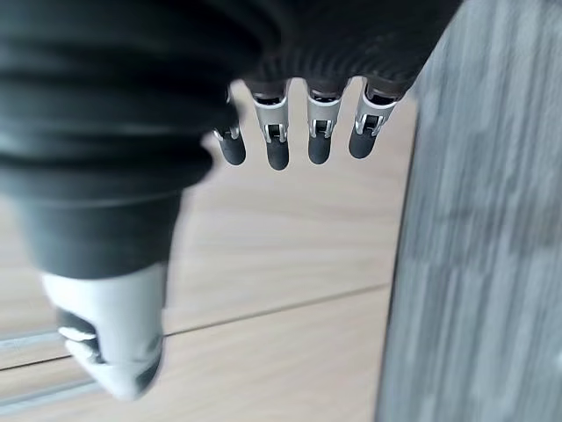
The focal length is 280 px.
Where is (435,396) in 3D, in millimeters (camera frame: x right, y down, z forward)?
(376, 382, 624)

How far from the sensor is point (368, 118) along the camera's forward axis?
14.5 cm

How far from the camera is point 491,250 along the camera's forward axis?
553mm

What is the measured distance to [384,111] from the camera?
0.136 meters

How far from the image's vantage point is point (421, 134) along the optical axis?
2.169ft

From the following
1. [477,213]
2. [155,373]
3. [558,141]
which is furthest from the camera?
[477,213]

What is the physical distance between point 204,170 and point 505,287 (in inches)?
26.87

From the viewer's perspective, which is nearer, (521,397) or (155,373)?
(155,373)

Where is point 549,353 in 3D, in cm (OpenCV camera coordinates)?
(49.7, 22.7, 48.3)

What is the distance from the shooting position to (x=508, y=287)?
53.0cm

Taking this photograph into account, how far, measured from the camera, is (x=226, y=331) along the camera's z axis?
427 millimetres

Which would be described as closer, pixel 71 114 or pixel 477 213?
pixel 71 114

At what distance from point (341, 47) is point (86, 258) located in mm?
66

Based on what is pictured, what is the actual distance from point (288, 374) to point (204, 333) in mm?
217

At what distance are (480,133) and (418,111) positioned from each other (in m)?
0.145

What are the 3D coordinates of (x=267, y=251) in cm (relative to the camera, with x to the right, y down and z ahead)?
(-0.1, 4.3, 46.1)

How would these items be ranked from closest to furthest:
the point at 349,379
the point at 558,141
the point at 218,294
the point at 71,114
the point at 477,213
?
1. the point at 71,114
2. the point at 218,294
3. the point at 558,141
4. the point at 477,213
5. the point at 349,379

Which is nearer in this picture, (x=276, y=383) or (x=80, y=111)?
(x=80, y=111)

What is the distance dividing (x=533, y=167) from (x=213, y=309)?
61.9cm

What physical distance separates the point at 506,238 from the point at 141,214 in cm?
68.3

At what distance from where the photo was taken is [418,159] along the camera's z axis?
66.7cm

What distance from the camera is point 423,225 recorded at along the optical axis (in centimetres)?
65.6

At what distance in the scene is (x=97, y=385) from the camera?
0.316 m
